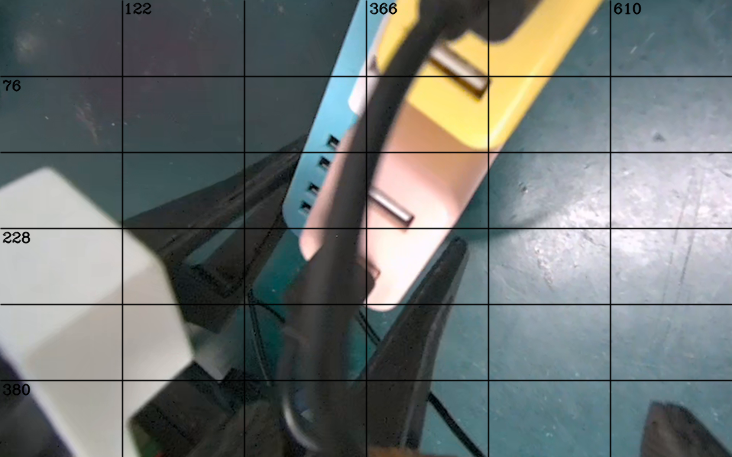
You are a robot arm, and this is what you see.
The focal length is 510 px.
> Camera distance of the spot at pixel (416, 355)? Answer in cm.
16.3 centimetres
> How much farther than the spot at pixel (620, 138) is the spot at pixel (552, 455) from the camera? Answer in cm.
9.7 centimetres
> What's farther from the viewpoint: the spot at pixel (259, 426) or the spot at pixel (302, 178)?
the spot at pixel (302, 178)
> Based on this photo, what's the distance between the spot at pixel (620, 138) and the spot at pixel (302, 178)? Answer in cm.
9.8 centimetres
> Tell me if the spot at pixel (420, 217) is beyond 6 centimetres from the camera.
yes
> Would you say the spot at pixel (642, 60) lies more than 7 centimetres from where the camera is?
yes
